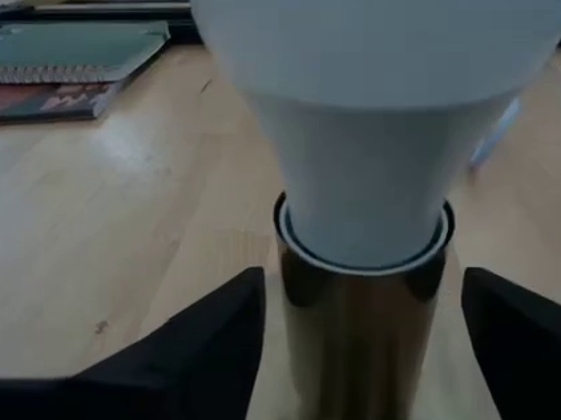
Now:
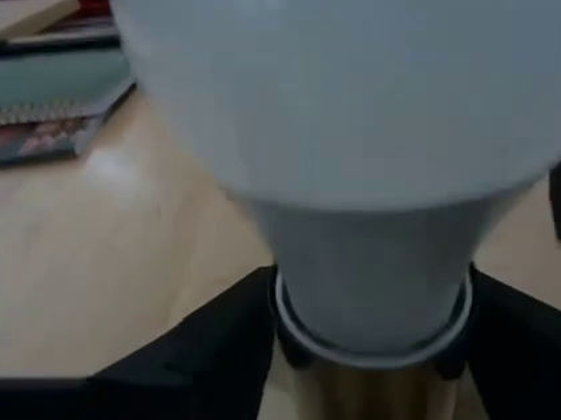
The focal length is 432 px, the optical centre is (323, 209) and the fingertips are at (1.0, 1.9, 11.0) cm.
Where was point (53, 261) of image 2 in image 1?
[65, 209]
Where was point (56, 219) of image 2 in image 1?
[70, 175]
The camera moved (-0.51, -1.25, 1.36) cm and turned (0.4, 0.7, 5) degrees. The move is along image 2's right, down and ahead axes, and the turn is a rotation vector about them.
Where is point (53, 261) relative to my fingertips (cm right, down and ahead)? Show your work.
Match in image 1: (65, 209)
Lens distortion: small
With the camera's turn undone = (65, 209) rotated by (-0.4, -0.7, -5) degrees = (59, 235)
Disparity in y = 235 − 261 = -26 px
Pixels from centre = 235 − 209 = 26 px
Depth = (focal length × move down − pixels from centre × move ahead) / disparity = (432 × (-1.25) − 26 × 1.36) / (-26) = (-540 − 35.36) / (-26) = -575.36 / (-26) = 22.1 cm
Right of the camera ≈ -14.0 cm
Down from the camera ≈ 2.7 cm
Offset = (right, down, depth) − fingertips = (-14.0, 2.7, 22.1) − (1.0, 1.9, 11.0) = (-15.0, 0.8, 11.1) cm
Between the fingers? no
